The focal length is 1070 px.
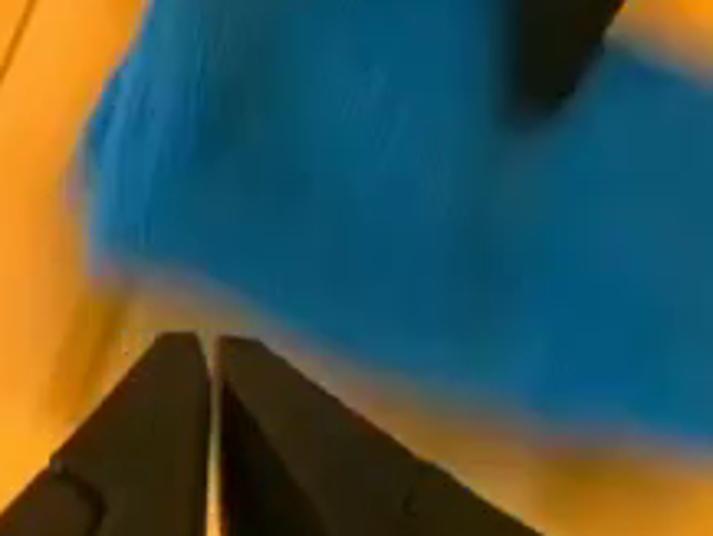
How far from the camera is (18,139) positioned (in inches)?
8.85

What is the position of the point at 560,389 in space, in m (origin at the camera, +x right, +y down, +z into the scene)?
(0.034, 0.021, 0.201)

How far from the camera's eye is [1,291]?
0.213 meters

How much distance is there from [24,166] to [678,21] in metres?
0.167

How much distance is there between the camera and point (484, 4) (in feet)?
0.584

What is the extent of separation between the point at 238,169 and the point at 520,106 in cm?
4.8

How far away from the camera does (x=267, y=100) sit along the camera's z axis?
0.168 m

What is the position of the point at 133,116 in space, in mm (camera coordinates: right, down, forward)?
(-36, -24, 167)

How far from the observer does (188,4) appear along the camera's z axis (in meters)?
0.167

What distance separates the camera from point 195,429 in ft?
0.271

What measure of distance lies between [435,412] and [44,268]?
0.284 feet

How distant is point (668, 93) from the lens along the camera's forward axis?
19.4 cm

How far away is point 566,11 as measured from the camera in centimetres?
17.7

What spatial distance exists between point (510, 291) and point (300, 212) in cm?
4.1

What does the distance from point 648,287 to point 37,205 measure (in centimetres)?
12.0

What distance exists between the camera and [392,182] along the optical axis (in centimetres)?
17.8

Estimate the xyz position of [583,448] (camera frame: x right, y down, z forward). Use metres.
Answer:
(0.045, 0.037, 0.239)
